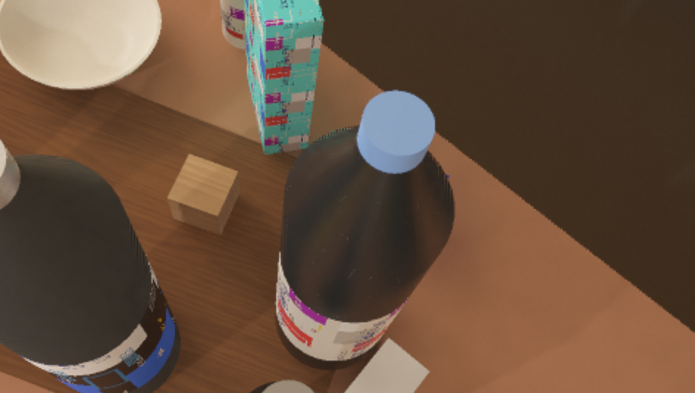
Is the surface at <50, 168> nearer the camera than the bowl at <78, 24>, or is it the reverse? The closer one is the surface at <50, 168>.
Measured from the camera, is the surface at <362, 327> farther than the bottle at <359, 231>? yes
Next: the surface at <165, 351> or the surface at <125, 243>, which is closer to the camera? Pretty sure it's the surface at <125, 243>.
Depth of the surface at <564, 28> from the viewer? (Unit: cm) It's 72.1 cm away.
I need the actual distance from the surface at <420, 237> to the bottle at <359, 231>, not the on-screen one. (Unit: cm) ~3.1 cm
